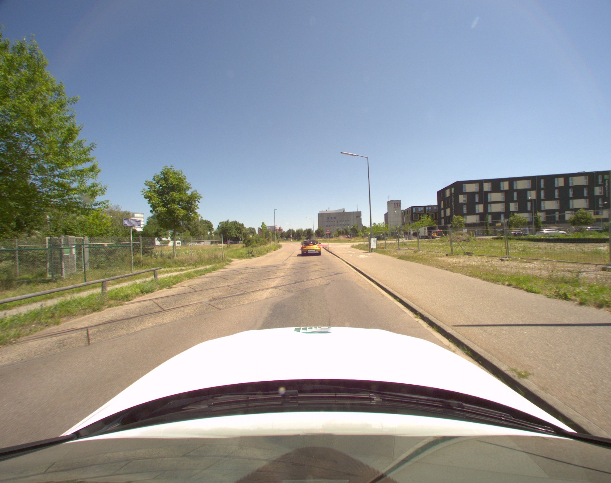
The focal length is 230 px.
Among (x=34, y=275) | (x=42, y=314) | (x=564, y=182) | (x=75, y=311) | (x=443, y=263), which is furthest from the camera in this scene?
(x=564, y=182)

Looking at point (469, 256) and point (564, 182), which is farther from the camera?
point (564, 182)

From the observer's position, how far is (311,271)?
1080 centimetres

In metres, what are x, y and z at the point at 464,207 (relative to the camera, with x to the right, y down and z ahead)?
(44.44, -9.21, 65.66)

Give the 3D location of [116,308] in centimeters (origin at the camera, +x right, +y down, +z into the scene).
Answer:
(-475, 165, 560)

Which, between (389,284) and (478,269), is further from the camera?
(478,269)

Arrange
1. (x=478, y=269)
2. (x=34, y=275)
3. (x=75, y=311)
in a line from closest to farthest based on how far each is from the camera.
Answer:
(x=75, y=311) → (x=478, y=269) → (x=34, y=275)

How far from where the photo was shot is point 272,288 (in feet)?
24.3

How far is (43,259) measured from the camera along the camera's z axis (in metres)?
12.8

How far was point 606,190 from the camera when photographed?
59544 mm

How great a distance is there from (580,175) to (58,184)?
9767 centimetres

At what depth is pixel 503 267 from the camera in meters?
9.35

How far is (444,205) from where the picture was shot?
76.6m

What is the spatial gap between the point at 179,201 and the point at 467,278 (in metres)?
17.2

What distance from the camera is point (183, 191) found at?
16.6 m

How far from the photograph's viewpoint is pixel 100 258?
13841mm

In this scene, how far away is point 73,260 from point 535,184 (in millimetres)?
90869

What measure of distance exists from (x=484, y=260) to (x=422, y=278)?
6.12 m

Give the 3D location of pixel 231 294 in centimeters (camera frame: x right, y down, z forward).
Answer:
(-232, 159, 675)

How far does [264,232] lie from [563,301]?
1910 inches

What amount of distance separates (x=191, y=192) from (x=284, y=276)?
11.8 metres

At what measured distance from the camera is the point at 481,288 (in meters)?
5.87

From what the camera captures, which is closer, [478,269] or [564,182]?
[478,269]
